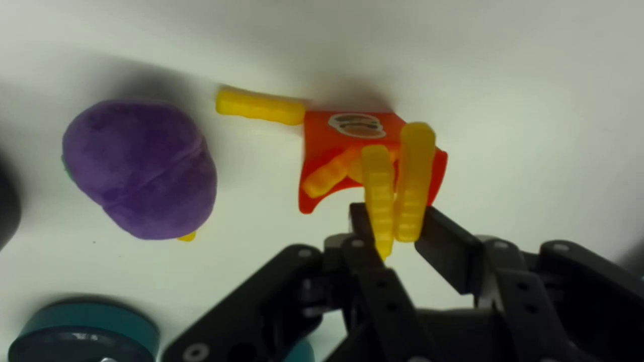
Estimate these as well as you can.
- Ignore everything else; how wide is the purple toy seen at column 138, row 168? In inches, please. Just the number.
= 3.2
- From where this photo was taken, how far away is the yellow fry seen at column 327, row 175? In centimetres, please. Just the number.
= 19.9
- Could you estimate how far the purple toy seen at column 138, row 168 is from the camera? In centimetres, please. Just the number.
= 18.0
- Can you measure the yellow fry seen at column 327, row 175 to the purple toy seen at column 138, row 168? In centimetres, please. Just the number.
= 9.4
